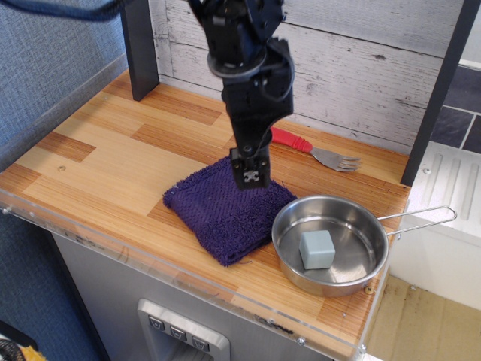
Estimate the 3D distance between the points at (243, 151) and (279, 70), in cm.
5.8
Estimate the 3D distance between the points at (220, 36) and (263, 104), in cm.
6.1
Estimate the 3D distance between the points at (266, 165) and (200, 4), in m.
0.118
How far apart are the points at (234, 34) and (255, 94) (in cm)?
5.0
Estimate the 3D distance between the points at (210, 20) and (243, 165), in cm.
10.5
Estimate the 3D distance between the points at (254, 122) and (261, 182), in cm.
5.9
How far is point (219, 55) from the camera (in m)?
0.296
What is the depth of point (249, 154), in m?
0.309
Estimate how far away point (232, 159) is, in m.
0.328
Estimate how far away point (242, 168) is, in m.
0.336
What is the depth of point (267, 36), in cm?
28.8
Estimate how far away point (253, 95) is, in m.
0.316
